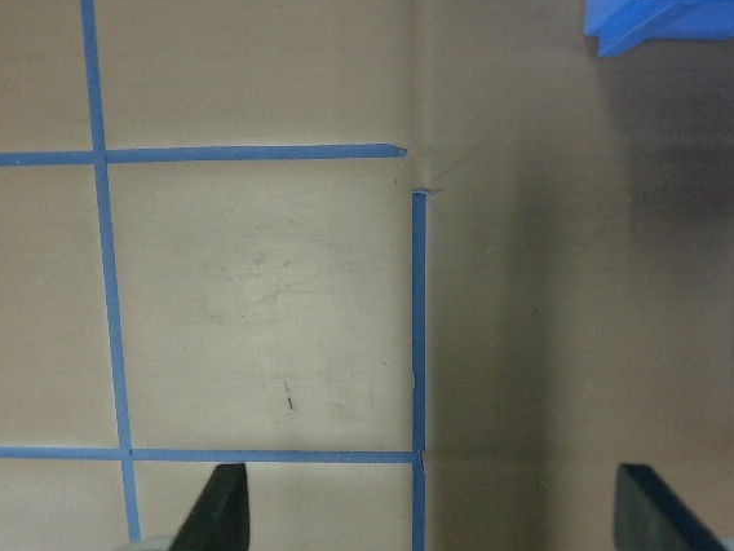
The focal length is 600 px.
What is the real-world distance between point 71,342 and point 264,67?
267mm

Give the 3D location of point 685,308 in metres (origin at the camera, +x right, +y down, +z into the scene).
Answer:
(0.239, 0.025, 0.446)

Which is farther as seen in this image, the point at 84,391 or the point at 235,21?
the point at 84,391

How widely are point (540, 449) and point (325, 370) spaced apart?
0.182m

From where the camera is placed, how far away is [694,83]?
0.422m

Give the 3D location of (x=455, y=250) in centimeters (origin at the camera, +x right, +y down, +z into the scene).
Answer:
(6.7, -1.9, 45.2)

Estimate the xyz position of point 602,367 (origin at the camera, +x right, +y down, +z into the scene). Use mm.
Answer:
(181, 71, 458)

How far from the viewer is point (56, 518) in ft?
1.681

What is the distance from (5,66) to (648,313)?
1.704 feet

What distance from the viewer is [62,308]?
0.481m

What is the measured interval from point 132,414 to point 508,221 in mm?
339

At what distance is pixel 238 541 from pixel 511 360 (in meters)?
0.357

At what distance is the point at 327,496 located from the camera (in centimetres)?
49.0

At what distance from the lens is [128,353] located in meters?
0.484

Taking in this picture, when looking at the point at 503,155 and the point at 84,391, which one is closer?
the point at 503,155

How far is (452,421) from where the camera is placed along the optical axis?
0.472 m

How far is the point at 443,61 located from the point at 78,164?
0.287 m

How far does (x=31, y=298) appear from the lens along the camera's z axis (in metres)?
0.482

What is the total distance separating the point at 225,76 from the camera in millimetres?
445

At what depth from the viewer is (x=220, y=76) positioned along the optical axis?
0.445 meters

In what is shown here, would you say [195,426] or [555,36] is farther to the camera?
[195,426]
